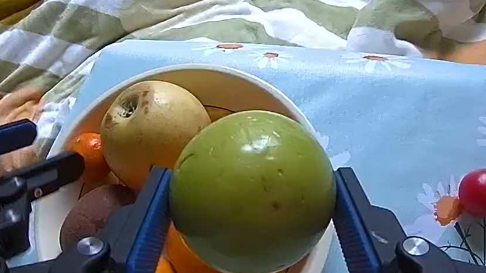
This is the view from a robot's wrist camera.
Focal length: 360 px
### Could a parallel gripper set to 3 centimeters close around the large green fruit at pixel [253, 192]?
no

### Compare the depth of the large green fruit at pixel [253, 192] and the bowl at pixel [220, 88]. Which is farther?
Farther: the bowl

